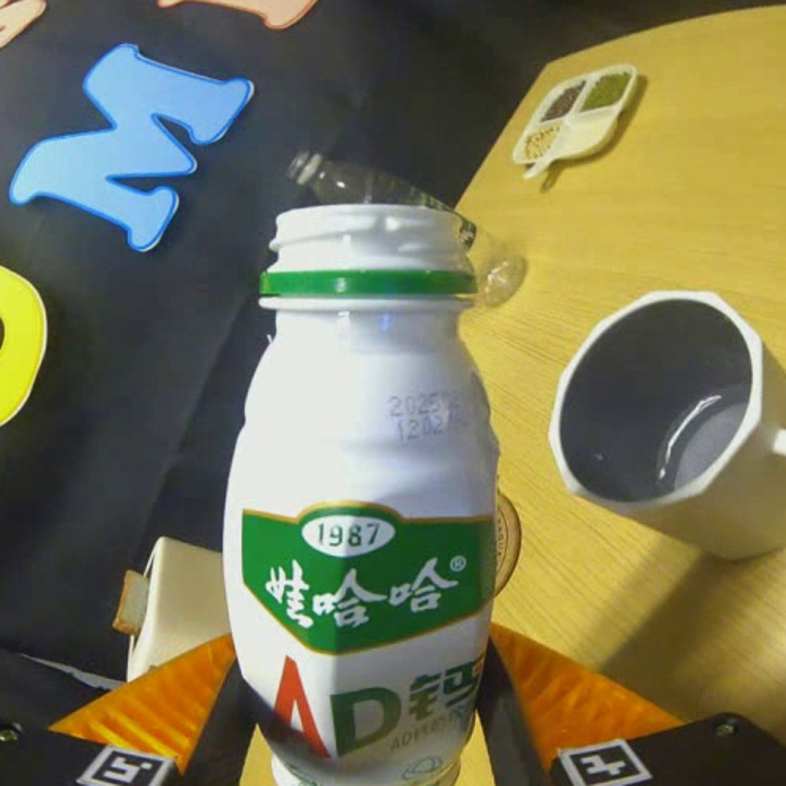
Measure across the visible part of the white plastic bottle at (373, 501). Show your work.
Real span ≈ 4.9 cm
Endpoints: (226, 501), (496, 501)
Apparent span = 496 - 226 = 270 px
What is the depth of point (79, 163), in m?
0.550
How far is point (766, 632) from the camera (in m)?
0.132
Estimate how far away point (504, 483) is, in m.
0.326
